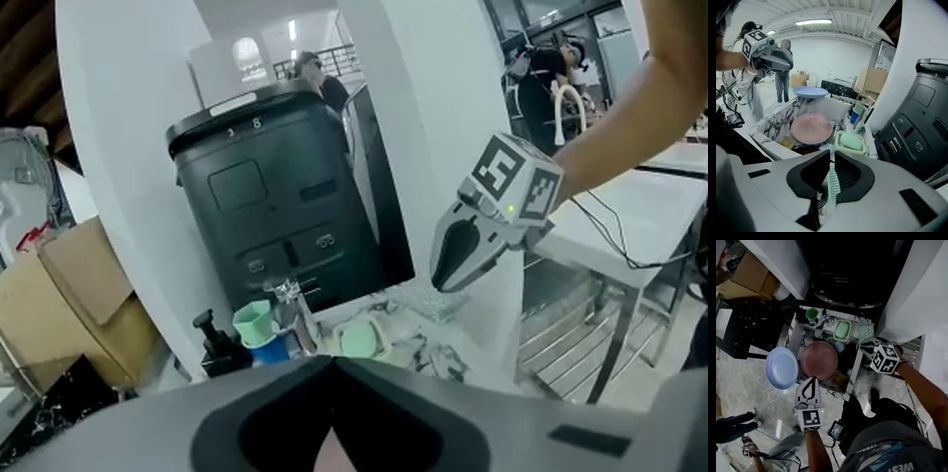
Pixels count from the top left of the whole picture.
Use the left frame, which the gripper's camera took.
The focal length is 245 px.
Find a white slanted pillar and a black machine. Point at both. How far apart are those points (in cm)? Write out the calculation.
White slanted pillar: at (185, 42), depth ≈ 142.1 cm
Black machine: at (274, 210), depth ≈ 72.6 cm
Difference in the image plane ≈ 173.1 cm
Depth difference = 142.1 - 72.6 = 69.5 cm
Distance = √(difference in the image plane² + depth difference²) = √(173.1² + 69.5²) = 186.5 cm
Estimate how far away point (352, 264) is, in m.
0.81
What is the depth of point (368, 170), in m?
1.13
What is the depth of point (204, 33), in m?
2.08
